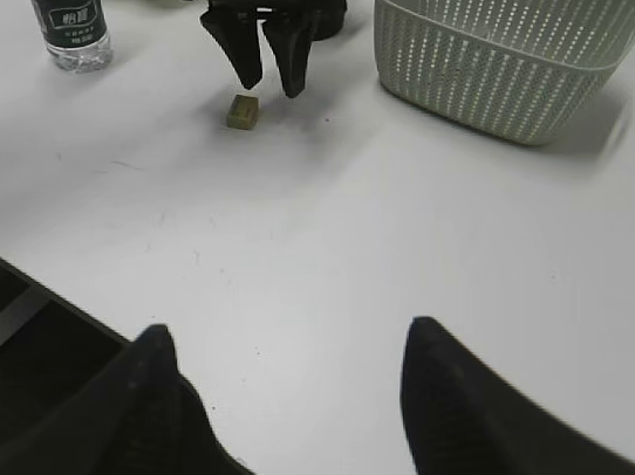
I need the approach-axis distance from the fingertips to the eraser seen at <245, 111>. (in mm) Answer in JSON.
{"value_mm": 409}
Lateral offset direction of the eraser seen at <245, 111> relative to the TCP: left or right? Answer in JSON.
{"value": "left"}
